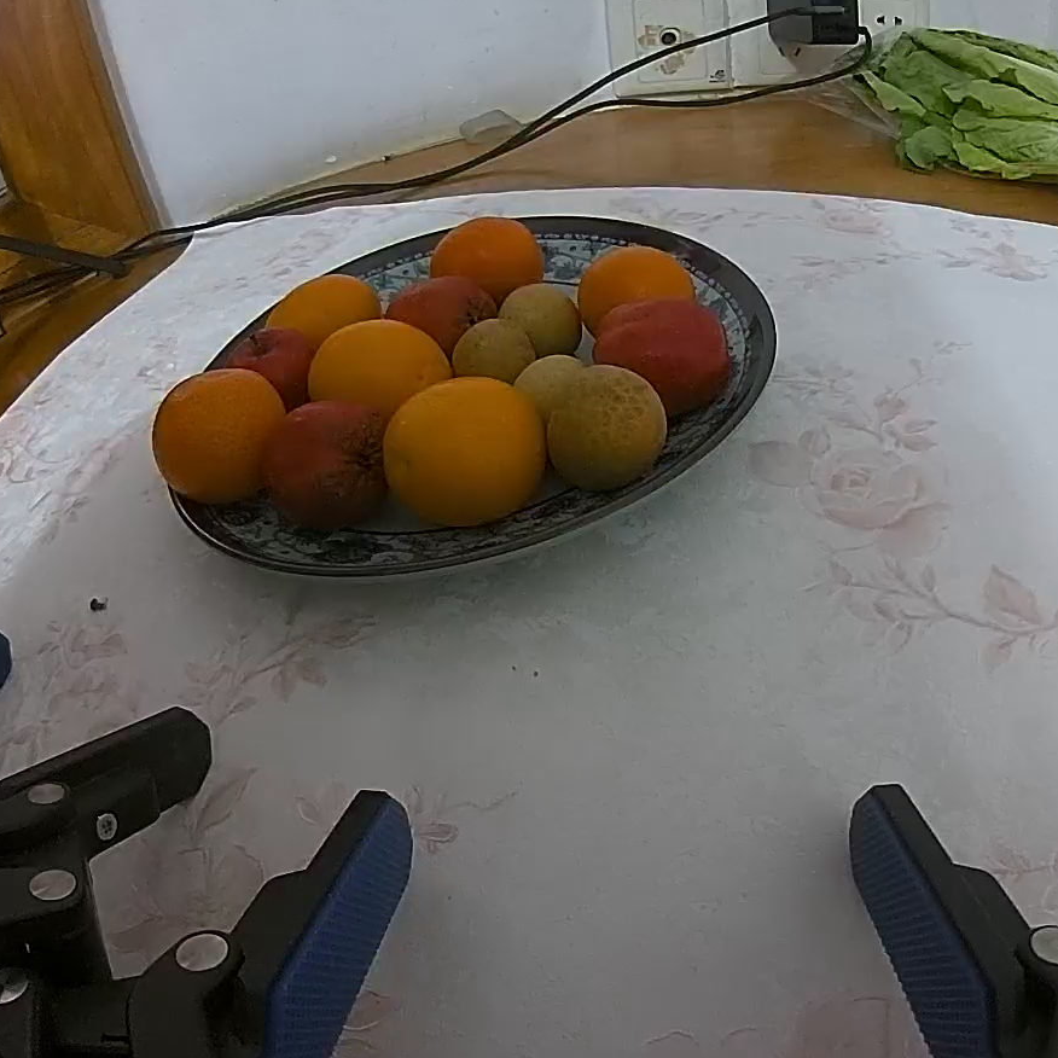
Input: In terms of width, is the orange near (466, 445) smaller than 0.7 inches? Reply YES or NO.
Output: NO
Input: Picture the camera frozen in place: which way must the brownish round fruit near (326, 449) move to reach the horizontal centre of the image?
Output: Right
